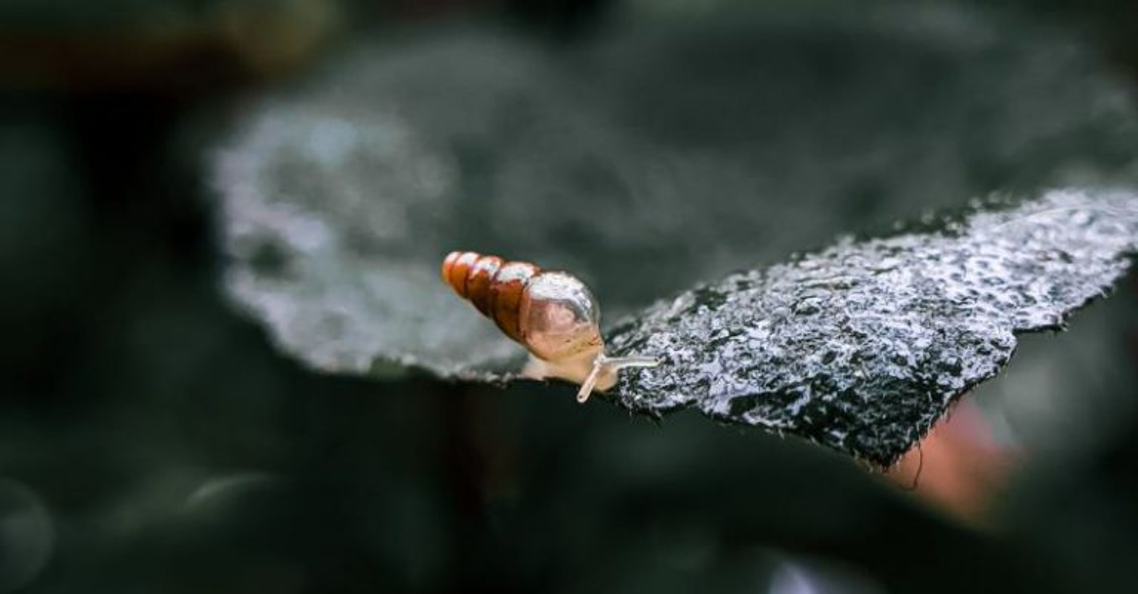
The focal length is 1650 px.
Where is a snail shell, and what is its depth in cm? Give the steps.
Position in the image: (541, 317)
Opposite edges: (451, 252), (615, 372)
Span in the image = √((615 - 451)² + (372 - 252)²) = 203 px
Physical span ≈ 1.1 cm
Depth = focal length × physical span / span in the image = 1650 × 1.1 / 203 = 8.9 cm
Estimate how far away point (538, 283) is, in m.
0.09
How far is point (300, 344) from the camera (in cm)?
9.4
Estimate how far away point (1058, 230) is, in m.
0.09
